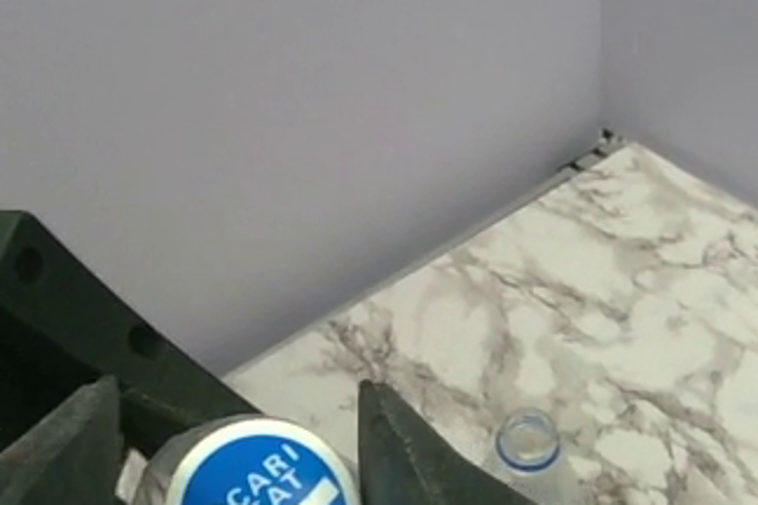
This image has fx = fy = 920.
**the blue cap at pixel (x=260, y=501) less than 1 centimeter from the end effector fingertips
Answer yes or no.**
no

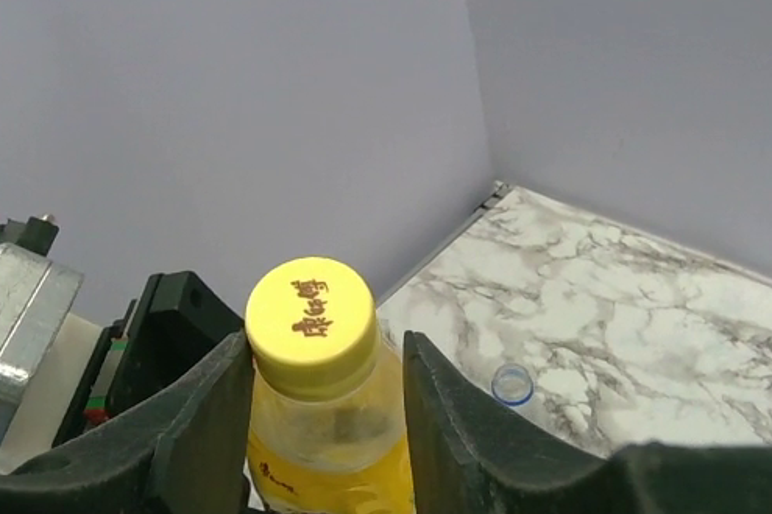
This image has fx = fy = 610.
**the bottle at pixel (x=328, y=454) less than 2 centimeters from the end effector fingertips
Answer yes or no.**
no

